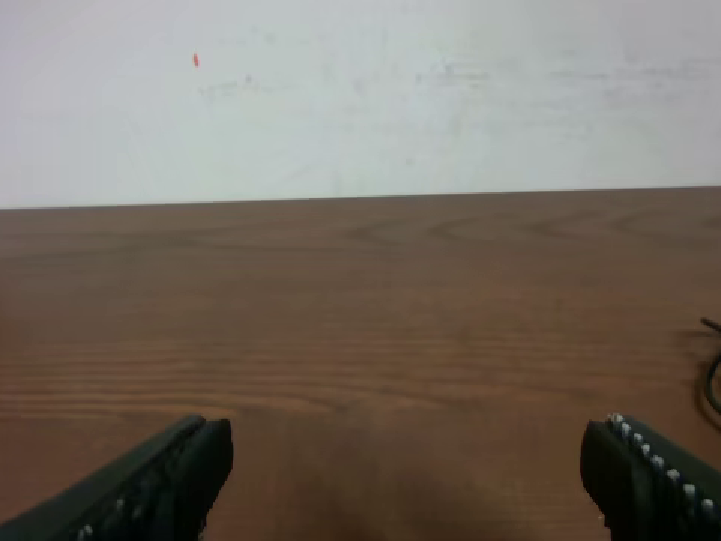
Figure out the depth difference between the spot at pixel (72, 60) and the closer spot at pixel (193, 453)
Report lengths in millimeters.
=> 466 mm behind.
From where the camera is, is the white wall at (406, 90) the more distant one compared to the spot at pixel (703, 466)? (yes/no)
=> yes
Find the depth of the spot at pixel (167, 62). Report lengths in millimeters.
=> Depth: 551 mm.
